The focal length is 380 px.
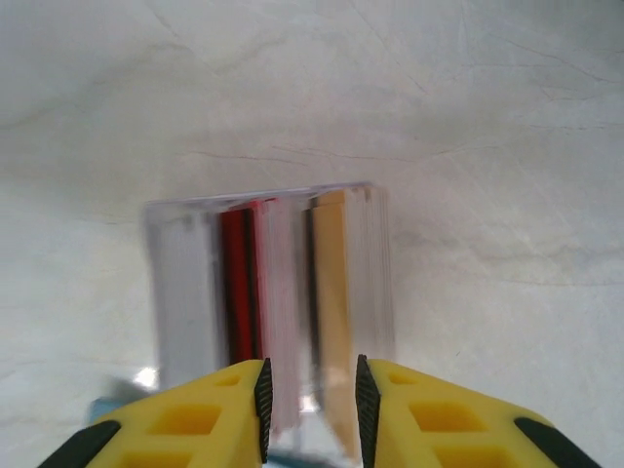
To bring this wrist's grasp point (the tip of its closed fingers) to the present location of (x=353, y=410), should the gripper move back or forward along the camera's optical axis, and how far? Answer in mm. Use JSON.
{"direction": "forward", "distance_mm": 28}

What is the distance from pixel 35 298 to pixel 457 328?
24.1 centimetres

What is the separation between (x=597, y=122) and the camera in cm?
18.0

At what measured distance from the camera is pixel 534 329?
187 millimetres

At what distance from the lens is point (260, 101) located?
202 mm

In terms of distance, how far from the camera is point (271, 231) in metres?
0.137

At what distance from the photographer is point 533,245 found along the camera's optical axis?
0.186 meters

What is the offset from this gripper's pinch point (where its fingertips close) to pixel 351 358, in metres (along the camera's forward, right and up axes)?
(0.029, 0.012, -0.004)

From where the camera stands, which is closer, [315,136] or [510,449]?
[510,449]

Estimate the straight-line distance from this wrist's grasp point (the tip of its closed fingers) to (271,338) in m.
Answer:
0.048

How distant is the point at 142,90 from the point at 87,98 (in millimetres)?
35

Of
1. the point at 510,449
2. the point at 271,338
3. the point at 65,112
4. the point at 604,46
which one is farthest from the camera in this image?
the point at 65,112

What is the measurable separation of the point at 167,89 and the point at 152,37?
0.098 feet

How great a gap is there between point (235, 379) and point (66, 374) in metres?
0.202

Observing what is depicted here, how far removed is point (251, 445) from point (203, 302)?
0.087 m

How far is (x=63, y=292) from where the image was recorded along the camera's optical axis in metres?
0.224

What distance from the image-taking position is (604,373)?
7.23 inches

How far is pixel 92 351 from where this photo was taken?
22.3 centimetres

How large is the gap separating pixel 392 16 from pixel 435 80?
0.039 m

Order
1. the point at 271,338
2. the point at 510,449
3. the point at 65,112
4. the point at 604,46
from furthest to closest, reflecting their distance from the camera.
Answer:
the point at 65,112
the point at 604,46
the point at 271,338
the point at 510,449

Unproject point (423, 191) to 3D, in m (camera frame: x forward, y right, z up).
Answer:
(0.192, 0.058, 0.022)

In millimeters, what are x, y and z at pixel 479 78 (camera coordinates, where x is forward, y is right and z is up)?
(186, 84, 77)

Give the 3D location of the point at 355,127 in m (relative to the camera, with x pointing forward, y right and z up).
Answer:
(0.196, 0.025, 0.055)

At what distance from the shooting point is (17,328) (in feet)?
0.752

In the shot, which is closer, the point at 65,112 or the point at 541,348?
the point at 541,348

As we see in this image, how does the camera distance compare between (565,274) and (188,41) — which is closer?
(565,274)

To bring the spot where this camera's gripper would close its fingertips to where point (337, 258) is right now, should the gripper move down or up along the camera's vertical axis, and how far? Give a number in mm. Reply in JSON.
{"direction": "up", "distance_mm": 27}
